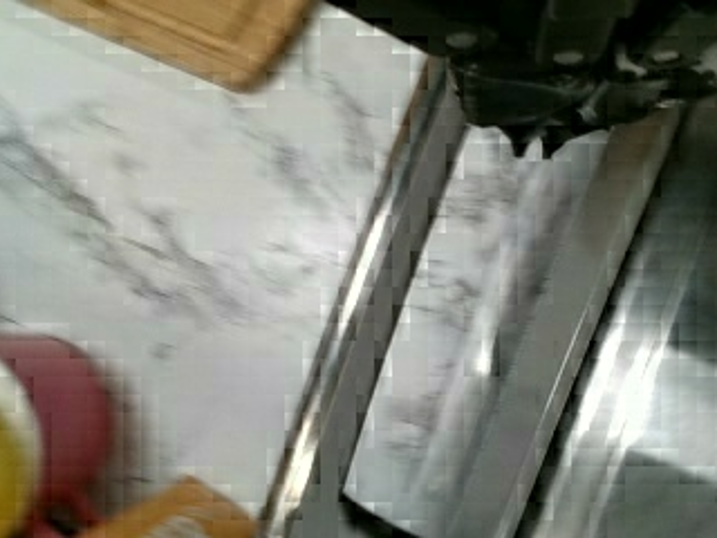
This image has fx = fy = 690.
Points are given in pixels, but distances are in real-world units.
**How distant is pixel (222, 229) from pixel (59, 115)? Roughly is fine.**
About 0.12 m.

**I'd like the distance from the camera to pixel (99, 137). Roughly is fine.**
About 0.42 m.

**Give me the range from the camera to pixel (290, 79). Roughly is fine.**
About 0.40 m.

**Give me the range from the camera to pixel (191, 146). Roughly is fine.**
About 0.41 m.

